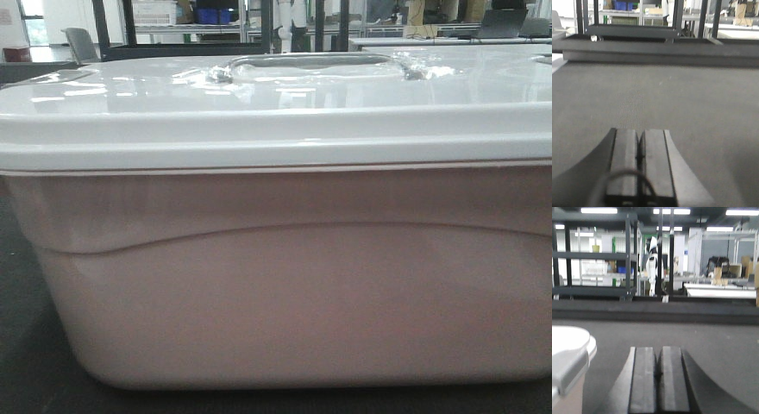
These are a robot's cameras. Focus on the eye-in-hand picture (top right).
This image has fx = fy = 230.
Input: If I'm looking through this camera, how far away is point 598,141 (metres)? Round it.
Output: 0.42 m
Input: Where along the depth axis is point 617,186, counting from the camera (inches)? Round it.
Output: 3 in
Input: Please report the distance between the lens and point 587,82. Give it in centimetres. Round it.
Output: 71 cm
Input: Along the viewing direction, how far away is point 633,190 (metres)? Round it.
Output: 0.08 m
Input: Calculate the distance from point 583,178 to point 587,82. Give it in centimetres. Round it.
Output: 67 cm
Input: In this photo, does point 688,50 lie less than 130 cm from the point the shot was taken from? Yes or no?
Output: yes
